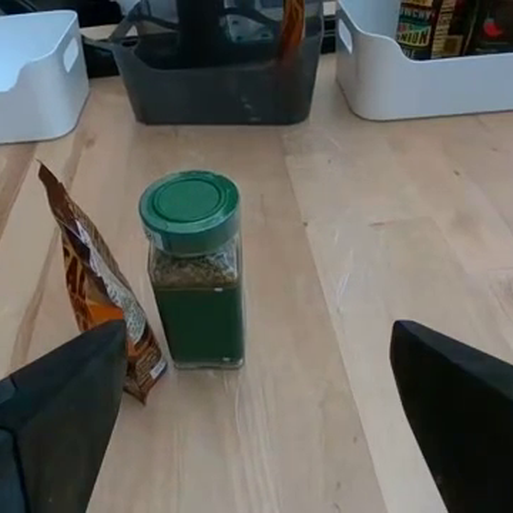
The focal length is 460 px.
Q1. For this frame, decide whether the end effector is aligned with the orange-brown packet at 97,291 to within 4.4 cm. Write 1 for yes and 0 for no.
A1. 0

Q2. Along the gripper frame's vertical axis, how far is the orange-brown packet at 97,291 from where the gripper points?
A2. down: 2.3 cm

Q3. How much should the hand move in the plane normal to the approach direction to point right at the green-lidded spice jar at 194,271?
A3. left: 2.0 cm / down: 2.2 cm

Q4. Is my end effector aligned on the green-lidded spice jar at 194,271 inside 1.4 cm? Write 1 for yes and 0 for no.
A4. 0

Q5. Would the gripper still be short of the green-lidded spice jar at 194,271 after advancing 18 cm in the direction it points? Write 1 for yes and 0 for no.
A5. 0

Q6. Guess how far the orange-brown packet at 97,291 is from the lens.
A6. ~18.9 cm

